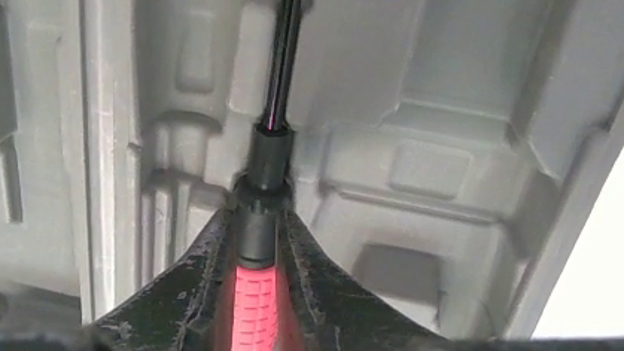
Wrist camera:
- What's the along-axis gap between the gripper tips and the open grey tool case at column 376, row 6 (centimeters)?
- roughly 3.0 centimeters
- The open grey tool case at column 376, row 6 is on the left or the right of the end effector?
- right
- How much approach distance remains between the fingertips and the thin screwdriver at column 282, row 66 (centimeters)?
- roughly 2.4 centimeters
